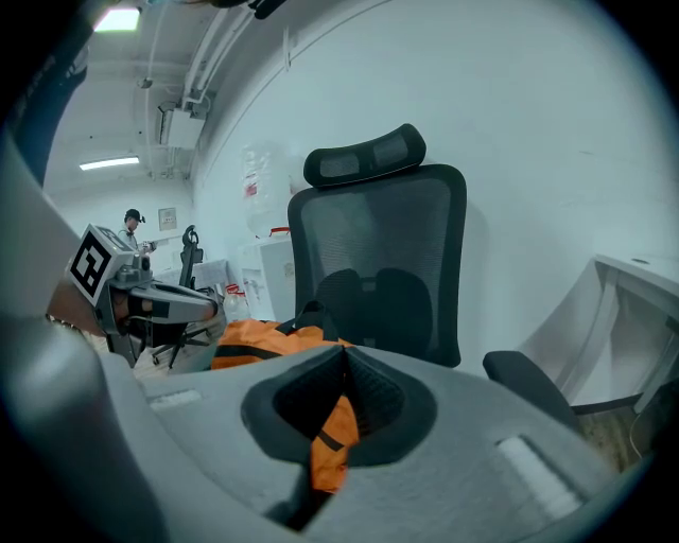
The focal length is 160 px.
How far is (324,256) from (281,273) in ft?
0.939

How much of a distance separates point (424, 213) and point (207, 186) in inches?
118.75

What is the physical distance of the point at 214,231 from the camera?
1891 millimetres

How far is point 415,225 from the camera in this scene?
0.384 m

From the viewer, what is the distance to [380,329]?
403mm

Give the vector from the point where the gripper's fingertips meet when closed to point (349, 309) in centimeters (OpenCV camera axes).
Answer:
(2.5, 6.6, 32.8)

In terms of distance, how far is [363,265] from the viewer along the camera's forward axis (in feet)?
1.385

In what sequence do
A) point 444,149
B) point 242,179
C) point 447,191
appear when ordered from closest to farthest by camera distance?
point 447,191
point 444,149
point 242,179

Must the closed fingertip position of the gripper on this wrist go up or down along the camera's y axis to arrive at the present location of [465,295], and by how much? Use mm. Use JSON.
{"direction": "down", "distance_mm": 44}

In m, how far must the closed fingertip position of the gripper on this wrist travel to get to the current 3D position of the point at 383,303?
0.313

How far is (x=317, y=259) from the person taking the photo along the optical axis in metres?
0.489

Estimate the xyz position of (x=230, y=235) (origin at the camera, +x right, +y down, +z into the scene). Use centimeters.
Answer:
(-121.4, -33.0, 151.0)

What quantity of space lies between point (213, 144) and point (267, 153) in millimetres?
2214

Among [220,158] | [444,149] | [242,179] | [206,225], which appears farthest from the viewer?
[206,225]

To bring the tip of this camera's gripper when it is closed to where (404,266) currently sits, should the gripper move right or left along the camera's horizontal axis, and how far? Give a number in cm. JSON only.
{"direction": "right", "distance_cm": 16.0}

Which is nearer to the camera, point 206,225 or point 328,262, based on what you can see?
point 328,262

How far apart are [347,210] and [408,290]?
0.280 meters

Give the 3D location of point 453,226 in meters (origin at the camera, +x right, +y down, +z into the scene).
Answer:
(0.275, -0.100, 0.347)

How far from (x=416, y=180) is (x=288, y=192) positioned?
0.590 metres

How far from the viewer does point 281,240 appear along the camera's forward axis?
66.9 cm

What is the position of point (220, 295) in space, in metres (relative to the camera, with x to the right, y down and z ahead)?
(-2.117, 0.499, 2.342)

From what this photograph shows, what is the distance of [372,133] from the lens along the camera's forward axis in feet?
1.663

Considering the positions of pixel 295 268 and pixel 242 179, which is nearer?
pixel 295 268

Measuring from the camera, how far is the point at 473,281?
43.3cm

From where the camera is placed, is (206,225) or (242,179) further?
(206,225)

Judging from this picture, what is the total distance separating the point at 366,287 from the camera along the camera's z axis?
41.4 cm

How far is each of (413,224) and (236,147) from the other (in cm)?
179.2
